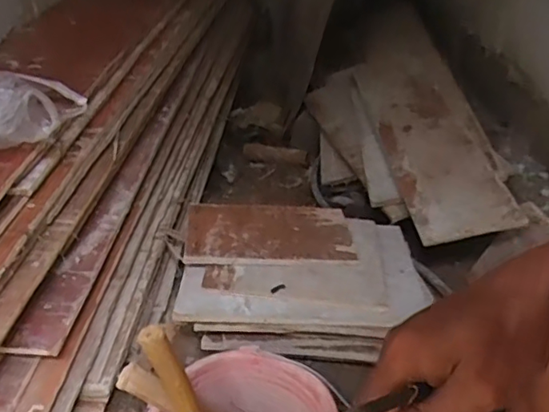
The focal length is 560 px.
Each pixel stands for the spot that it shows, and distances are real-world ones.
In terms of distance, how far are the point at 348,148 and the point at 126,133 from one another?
2.283 ft

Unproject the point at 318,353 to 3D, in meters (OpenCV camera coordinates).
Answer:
(0.080, 0.265, 1.000)

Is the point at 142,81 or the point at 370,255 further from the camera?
the point at 142,81

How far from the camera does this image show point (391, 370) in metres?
0.295

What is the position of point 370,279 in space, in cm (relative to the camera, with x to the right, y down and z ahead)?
(17.6, 13.4, 101.9)

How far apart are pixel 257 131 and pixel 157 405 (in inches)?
61.26

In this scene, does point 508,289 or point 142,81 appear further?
point 142,81

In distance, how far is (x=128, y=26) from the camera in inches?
56.96

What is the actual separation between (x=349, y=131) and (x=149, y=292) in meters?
0.868

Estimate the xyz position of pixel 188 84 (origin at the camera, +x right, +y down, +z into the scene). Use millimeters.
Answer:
(-261, -367, 1690)

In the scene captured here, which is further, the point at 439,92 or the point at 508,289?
the point at 439,92

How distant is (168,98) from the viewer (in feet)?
4.963

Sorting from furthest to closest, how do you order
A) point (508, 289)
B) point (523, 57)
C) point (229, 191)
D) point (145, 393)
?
1. point (229, 191)
2. point (523, 57)
3. point (145, 393)
4. point (508, 289)

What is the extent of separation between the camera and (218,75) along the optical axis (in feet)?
6.511

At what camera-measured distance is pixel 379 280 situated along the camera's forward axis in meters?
1.020

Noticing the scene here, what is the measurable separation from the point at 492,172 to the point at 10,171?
986 millimetres

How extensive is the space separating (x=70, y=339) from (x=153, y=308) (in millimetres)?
268

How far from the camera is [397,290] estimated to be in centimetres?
101.1

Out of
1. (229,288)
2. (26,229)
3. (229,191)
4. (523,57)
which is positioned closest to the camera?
(26,229)

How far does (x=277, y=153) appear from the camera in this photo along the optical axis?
1955mm

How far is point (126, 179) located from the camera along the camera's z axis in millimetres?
1222

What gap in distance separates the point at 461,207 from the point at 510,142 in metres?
0.343

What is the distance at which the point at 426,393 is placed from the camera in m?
0.292
